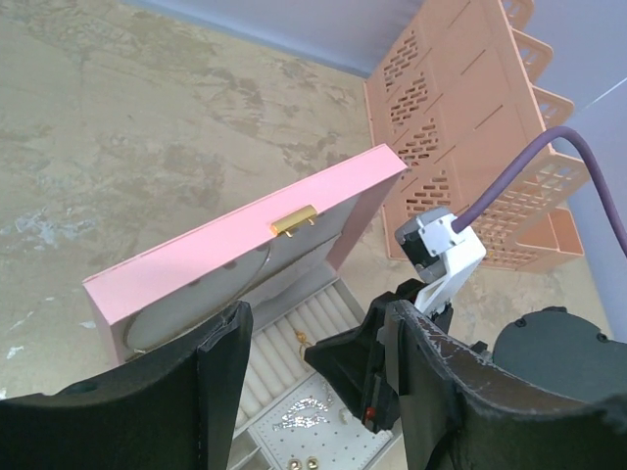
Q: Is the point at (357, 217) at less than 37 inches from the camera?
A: yes
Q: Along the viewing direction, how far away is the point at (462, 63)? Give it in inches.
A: 19.4
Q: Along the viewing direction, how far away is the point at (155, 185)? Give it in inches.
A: 19.7
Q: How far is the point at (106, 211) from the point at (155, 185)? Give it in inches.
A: 2.4
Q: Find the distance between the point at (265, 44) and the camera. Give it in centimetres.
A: 67.8
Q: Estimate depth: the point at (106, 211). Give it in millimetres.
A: 467
